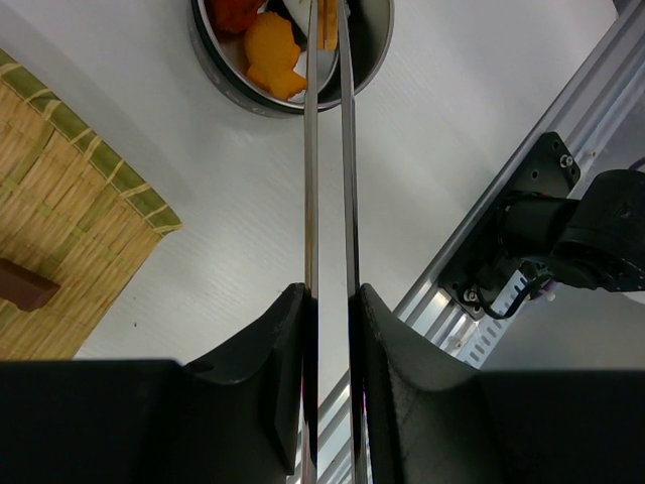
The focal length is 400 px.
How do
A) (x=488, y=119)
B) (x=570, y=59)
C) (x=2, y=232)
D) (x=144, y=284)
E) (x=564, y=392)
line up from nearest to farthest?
(x=564, y=392) → (x=2, y=232) → (x=144, y=284) → (x=488, y=119) → (x=570, y=59)

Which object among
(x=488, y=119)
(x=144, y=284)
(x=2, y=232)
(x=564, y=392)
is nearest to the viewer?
(x=564, y=392)

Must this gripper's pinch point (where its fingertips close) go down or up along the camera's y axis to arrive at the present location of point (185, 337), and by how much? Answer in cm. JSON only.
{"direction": "down", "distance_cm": 5.1}

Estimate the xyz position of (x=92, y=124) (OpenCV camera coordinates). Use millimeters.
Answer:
(-148, -74, 245)

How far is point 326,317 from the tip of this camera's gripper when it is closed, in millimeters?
193

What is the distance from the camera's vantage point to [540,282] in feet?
1.33

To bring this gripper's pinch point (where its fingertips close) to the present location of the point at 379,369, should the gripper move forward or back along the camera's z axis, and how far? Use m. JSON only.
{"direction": "back", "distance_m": 0.064}

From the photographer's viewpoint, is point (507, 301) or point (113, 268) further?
point (507, 301)

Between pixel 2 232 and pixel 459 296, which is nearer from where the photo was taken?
pixel 2 232

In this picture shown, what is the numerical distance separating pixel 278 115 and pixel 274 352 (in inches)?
8.70

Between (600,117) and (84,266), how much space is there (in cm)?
51.2

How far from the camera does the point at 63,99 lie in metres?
0.24

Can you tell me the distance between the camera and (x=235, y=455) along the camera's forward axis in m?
0.06

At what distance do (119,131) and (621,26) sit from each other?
50.5 centimetres

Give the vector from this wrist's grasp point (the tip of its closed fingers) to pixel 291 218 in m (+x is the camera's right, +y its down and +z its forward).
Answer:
(-0.029, -0.038, 0.160)

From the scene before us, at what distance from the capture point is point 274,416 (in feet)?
0.25

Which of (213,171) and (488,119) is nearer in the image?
(213,171)

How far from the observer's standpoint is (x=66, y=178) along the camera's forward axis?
0.742ft

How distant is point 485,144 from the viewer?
37.4 cm

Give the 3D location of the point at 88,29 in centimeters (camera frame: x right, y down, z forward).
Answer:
(-14.5, -12.9, 23.5)

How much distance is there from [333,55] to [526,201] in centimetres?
22.1

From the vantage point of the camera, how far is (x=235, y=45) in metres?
0.26

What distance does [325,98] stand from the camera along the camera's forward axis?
25.7 centimetres

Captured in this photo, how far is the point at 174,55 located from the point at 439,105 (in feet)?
0.72

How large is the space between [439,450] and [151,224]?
0.23 metres

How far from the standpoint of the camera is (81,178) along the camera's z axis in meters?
0.23

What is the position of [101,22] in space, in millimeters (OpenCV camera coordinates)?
(-138, -134, 237)
